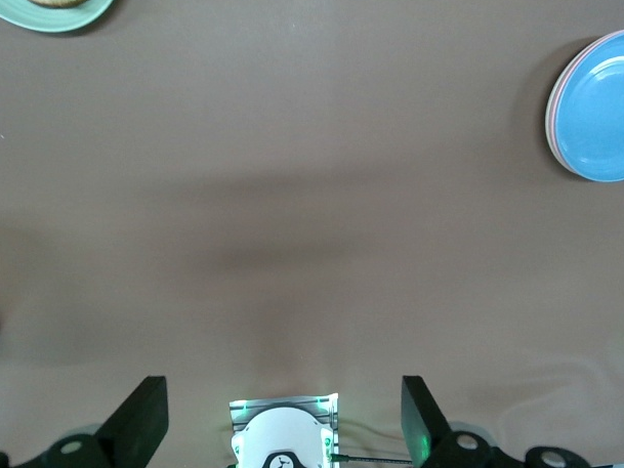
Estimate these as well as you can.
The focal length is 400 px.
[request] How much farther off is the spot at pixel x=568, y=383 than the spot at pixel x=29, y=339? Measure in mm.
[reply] 132 mm
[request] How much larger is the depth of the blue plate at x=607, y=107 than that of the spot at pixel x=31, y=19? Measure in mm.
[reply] 103 mm
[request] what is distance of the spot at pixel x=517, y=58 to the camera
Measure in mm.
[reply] 537 mm
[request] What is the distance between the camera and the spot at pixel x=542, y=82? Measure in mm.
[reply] 551 mm
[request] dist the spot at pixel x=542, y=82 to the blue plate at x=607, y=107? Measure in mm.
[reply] 104 mm
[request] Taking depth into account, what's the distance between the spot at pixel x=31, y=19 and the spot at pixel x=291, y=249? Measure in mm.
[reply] 430 mm
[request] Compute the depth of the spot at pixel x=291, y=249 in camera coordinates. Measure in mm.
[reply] 607 mm
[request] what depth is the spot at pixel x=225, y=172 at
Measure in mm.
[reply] 556 mm
